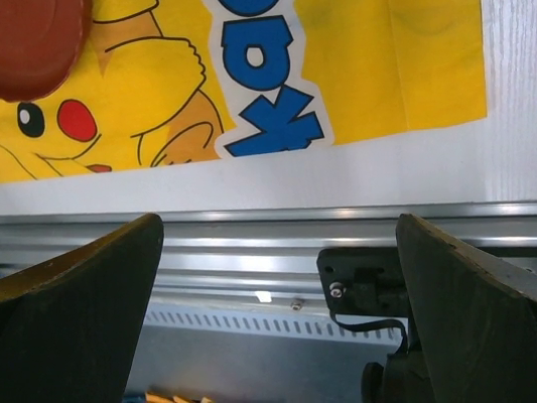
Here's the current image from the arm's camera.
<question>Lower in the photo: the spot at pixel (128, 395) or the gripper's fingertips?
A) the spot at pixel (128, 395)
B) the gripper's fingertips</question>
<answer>A) the spot at pixel (128, 395)</answer>
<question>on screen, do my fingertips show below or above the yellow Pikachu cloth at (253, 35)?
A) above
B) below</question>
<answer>B) below</answer>
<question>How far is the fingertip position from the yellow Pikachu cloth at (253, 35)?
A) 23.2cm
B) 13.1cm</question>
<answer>B) 13.1cm</answer>
